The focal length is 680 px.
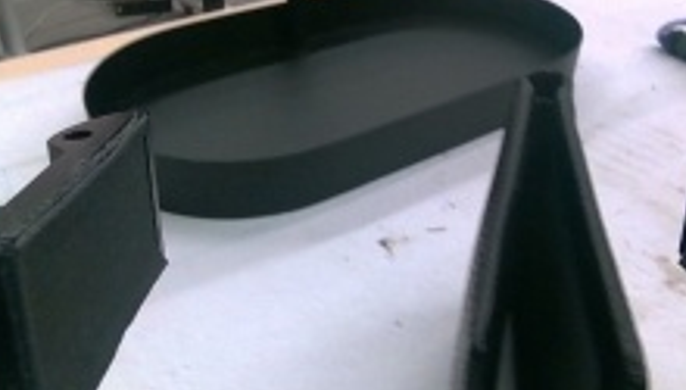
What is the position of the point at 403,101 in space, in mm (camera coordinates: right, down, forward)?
(35, -54, 383)

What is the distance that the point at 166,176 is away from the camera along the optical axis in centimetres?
28.8

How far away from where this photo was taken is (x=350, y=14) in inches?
17.81

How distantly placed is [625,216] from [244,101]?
0.208 m

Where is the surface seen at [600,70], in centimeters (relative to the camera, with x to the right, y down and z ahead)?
(16.3, -7.9, 41.9)

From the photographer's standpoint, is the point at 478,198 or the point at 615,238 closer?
the point at 615,238

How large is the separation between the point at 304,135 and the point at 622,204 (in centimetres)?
15.9

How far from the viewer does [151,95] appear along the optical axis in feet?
1.258

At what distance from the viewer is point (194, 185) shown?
0.939 feet

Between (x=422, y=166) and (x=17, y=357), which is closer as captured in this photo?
(x=17, y=357)

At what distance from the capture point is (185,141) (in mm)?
346

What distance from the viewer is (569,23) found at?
1.349 ft

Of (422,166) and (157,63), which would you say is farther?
(157,63)

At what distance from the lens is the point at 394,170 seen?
1.063 feet

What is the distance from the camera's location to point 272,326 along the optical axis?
0.814ft

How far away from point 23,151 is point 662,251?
30.2cm

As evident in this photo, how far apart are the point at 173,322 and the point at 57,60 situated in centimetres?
24.7

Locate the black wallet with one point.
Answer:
[544, 313]
